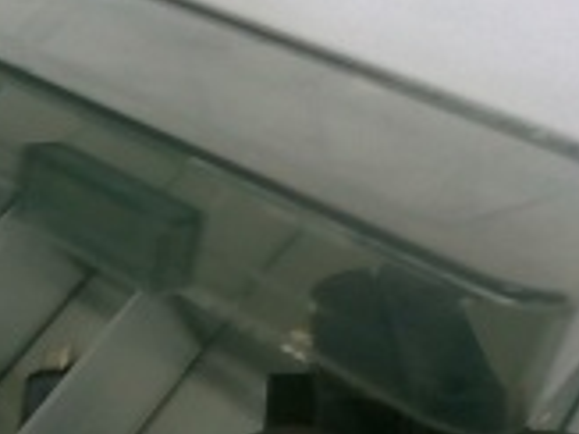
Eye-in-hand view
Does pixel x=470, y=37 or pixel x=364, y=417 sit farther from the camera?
pixel x=470, y=37
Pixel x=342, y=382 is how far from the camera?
approx. 8.3 centimeters
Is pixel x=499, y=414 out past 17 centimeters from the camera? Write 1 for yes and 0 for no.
0
